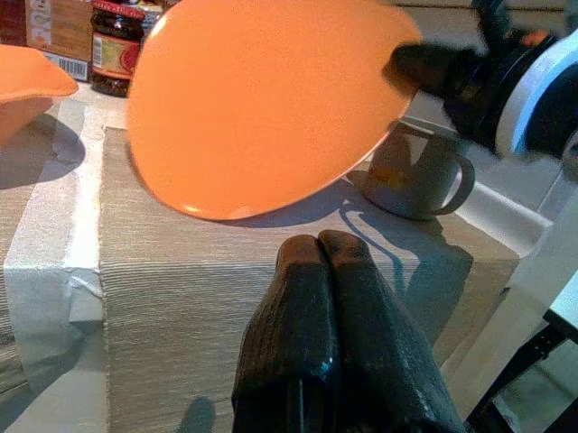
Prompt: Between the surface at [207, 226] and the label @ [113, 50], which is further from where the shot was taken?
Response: The label @ [113, 50] sits farther back.

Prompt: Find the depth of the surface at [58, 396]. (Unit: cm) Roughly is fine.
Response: Roughly 23 cm from the viewpoint.

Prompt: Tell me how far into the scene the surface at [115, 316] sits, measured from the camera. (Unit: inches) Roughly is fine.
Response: About 8 in.

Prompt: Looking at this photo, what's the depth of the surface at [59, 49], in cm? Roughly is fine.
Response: The surface at [59, 49] sits about 48 cm away.

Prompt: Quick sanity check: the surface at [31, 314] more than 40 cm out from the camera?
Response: no

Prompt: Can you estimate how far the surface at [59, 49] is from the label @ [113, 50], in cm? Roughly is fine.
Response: Approximately 8 cm.

